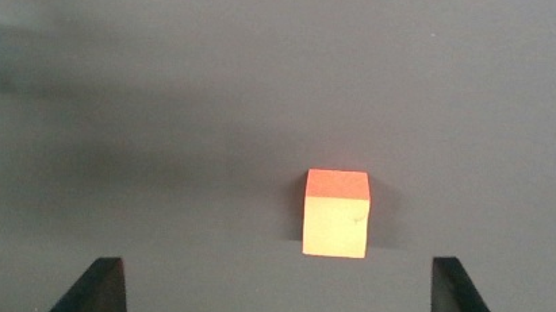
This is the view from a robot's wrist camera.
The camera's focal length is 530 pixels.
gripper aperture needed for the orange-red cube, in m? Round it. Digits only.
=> 0.06
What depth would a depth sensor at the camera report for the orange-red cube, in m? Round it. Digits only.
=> 0.50
